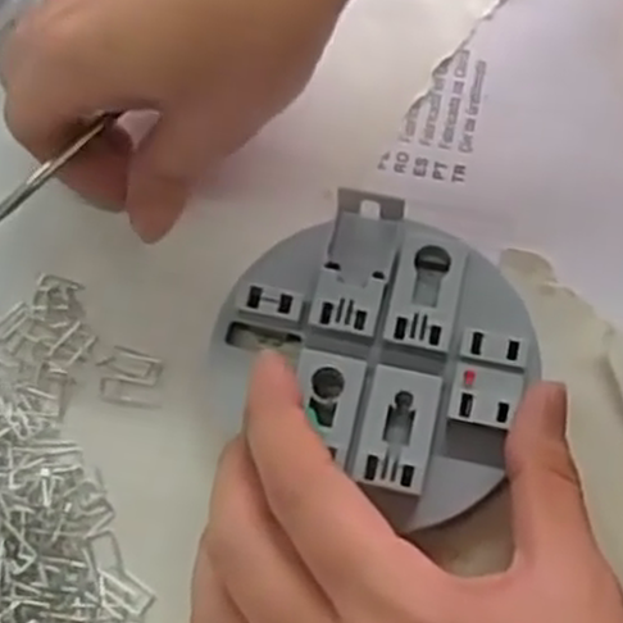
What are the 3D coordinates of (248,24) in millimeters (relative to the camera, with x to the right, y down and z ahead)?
(-18, -79, 264)

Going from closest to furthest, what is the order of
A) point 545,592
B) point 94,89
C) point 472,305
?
1. point 545,592
2. point 94,89
3. point 472,305

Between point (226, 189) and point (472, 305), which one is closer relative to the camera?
point (472, 305)

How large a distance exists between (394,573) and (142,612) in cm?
10.0

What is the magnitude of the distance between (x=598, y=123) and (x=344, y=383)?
0.136 meters

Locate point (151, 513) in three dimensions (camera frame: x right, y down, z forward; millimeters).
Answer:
(-50, 64, 311)

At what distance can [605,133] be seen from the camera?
342 millimetres

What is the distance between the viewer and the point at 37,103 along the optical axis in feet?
0.959

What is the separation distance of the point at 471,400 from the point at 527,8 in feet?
0.541

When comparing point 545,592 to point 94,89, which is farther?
point 94,89

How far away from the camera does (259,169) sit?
1.145ft

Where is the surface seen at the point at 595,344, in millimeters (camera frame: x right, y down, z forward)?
(94, 11, 321)

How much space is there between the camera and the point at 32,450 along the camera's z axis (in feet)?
1.028

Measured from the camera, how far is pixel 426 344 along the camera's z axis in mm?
302

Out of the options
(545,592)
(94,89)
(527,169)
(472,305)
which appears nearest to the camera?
(545,592)

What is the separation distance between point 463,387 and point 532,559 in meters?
0.057

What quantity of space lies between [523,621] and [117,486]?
0.137m

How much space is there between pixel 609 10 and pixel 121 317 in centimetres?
21.3

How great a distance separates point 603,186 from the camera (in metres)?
0.336

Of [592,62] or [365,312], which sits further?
[592,62]

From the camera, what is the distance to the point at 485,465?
0.969 feet

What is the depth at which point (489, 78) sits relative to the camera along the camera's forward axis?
36.0 centimetres

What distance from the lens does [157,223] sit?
33.9 centimetres
